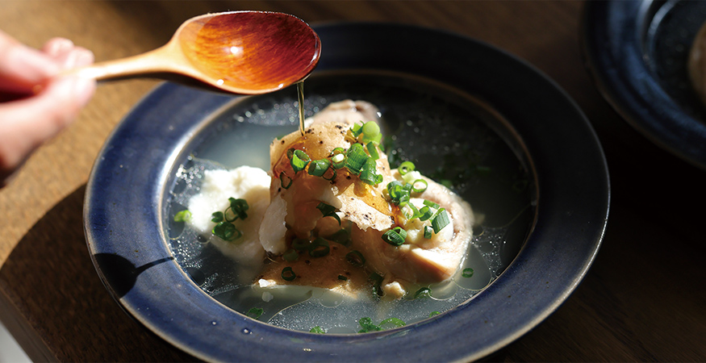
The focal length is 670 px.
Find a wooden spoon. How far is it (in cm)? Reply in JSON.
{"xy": [227, 55], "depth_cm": 28.1}
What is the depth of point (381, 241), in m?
0.285
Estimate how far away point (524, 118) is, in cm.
32.5
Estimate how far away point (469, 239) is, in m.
0.302
